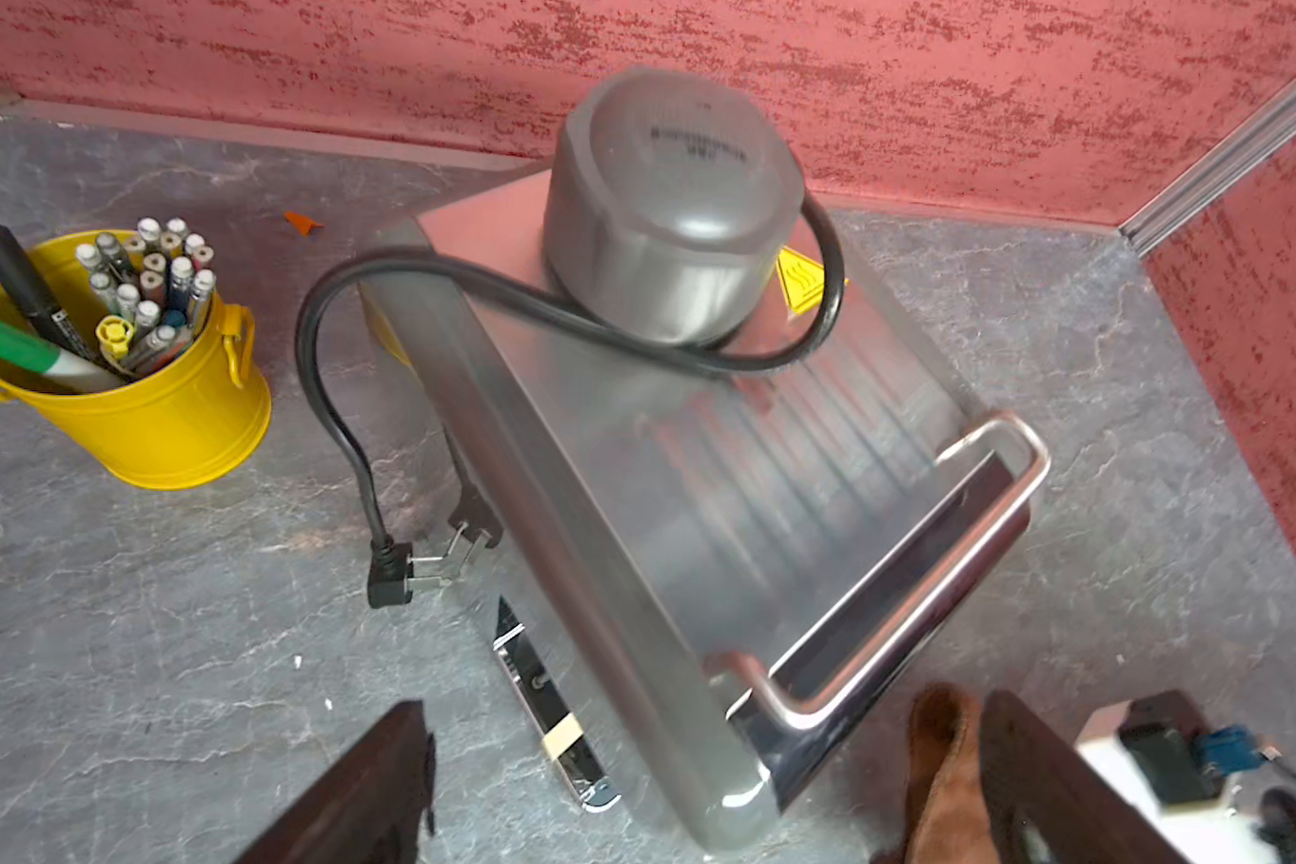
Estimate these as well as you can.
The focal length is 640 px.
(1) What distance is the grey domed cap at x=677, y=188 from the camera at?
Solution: 170 mm
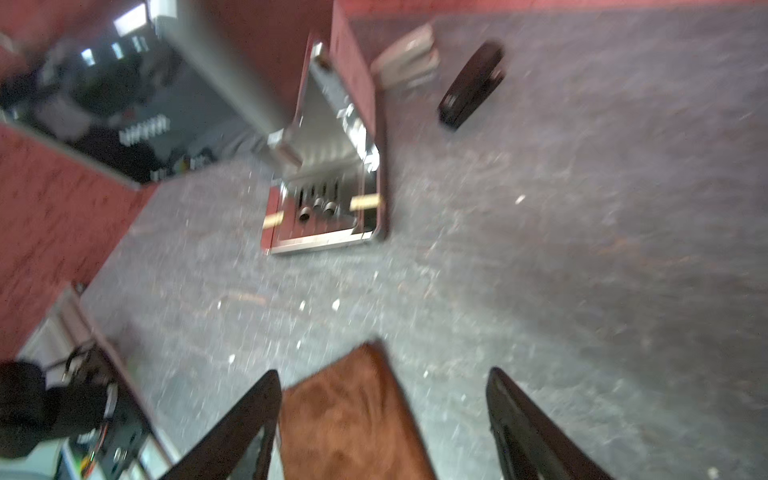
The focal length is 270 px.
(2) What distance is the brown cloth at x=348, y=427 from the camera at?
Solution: 270 mm
